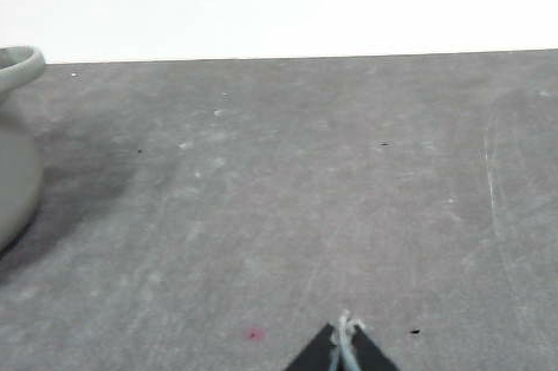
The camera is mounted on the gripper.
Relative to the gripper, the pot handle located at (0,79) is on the left.
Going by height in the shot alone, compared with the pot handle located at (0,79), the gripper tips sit lower.
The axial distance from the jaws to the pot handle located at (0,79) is 19 centimeters.
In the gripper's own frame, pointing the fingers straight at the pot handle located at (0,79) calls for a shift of 19 centimeters to the left and 4 centimeters up.
